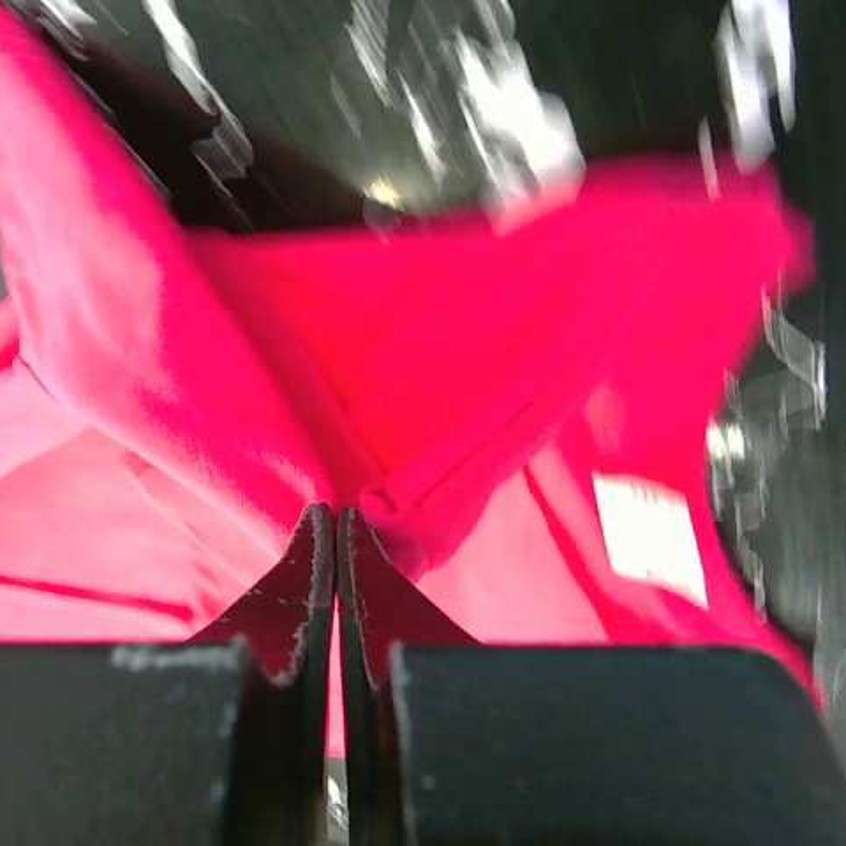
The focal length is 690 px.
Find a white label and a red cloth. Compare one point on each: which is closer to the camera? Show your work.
White label: at (644, 515), depth ≈ 20.8 cm
Red cloth: at (87, 466), depth ≈ 32.2 cm
Compare the depths: 20.8 < 32.2
Closer: white label
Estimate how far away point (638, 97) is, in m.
0.16
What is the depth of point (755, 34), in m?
0.14
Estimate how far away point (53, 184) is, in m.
0.21
